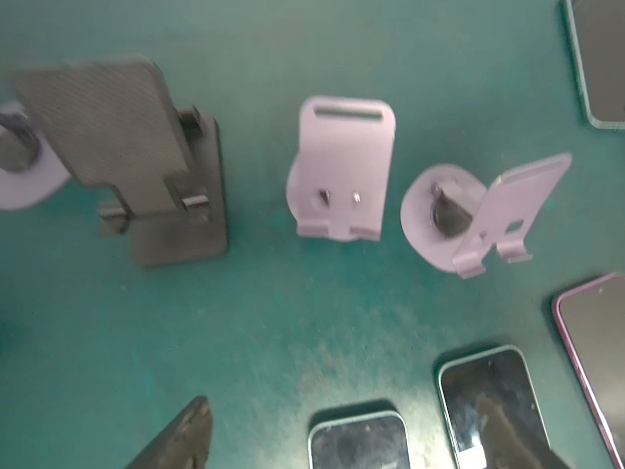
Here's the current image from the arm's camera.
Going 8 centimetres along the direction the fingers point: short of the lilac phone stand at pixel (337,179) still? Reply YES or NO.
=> YES
